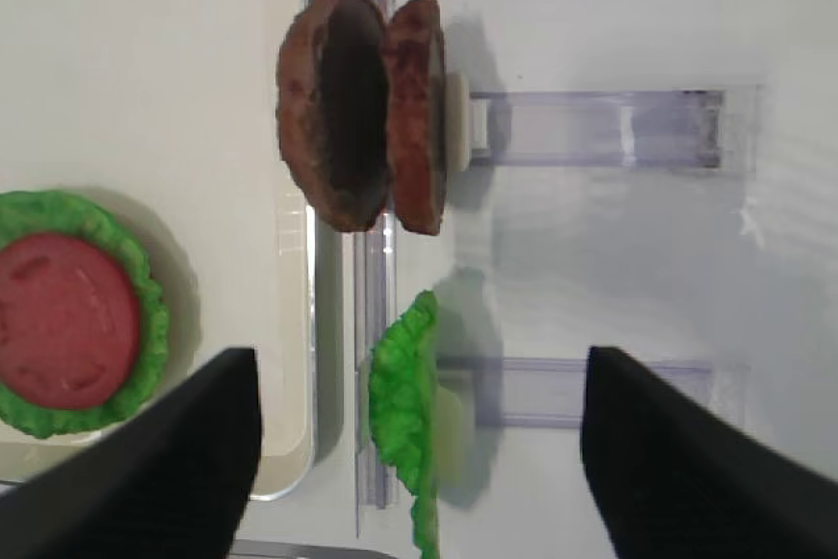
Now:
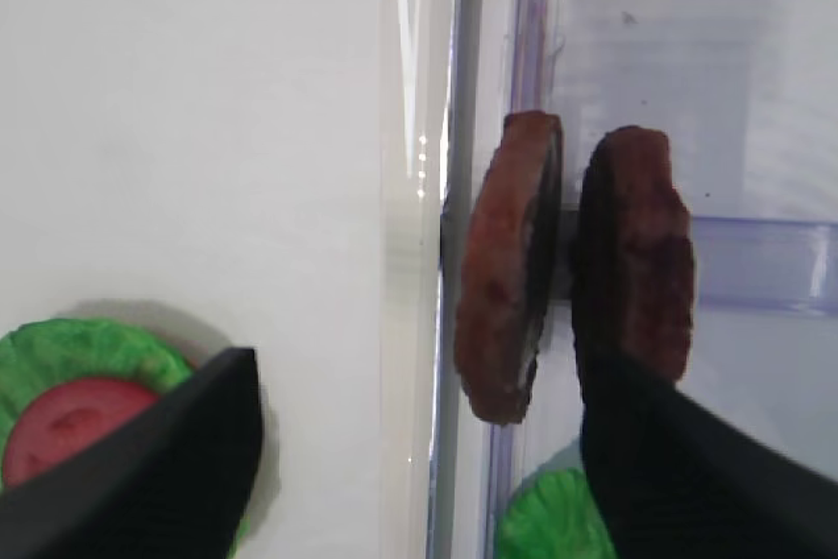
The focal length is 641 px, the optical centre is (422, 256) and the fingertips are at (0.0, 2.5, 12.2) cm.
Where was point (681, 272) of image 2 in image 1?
[417, 62]
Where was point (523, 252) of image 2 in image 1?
[315, 61]
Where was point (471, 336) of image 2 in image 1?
[284, 124]
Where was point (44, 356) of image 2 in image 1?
[6, 221]
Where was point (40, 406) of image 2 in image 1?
[3, 257]
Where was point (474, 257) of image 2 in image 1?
[282, 66]
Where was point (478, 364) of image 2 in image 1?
[292, 144]
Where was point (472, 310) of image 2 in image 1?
[283, 105]
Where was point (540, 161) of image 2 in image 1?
[331, 3]
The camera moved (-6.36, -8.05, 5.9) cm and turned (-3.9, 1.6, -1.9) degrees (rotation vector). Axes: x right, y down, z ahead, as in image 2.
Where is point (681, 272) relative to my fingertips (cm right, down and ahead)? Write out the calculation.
In image 1: (417, 62)
Lens distortion: small
With the camera's turn undone = (417, 62) rotated by (3.9, -1.6, 1.9) degrees = (406, 13)
Disparity in x = 406 - 681 = -275 px
Pixels from centre = 406 - 422 = -16 px
Depth = (focal length * move right - pixels from centre * move ahead) / disparity = (641 * (-6.36) - (-16) * 5.9) / (-275) = (-4076.76 - (-94.4)) / (-275) = -3982.36 / (-275) = 14.5 cm
Right of the camera = (x - centre x) * depth / focal length = (681 - 422) * 14.5 / 641 = 5.9 cm
Down from the camera = (y - centre y) * depth / focal length = (272 - 256) * 14.5 / 641 = 0.4 cm
From the fingertips = (right, down, depth) - fingertips = (5.9, 0.4, 14.5) - (0.0, 2.5, 12.2) = (5.9, -2.1, 2.3) cm
Would closing now pinch that exact spot? no
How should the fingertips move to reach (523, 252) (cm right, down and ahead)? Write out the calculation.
In image 1: (315, 61)
Lens distortion: small
With the camera's turn undone = (315, 61) rotated by (3.9, -1.6, 1.9) degrees = (301, 7)
Disparity in y = 7 - 252 = -245 px
Pixels from centre = 7 - 256 = -249 px
Depth = (focal length * move down - pixels from centre * move ahead) / disparity = (641 * (-8.05) - (-249) * 5.9) / (-245) = (-5160.05 - (-1469.1)) / (-245) = -3690.95 / (-245) = 15.1 cm
Right of the camera = (x - centre x) * depth / focal length = (523 - 422) * 15.1 / 641 = 2.4 cm
Down from the camera = (y - centre y) * depth / focal length = (252 - 256) * 15.1 / 641 = -0.1 cm
From the fingertips = (right, down, depth) - fingertips = (2.4, -0.1, 15.1) - (0.0, 2.5, 12.2) = (2.4, -2.6, 2.9) cm
Would closing now pinch that exact spot? no
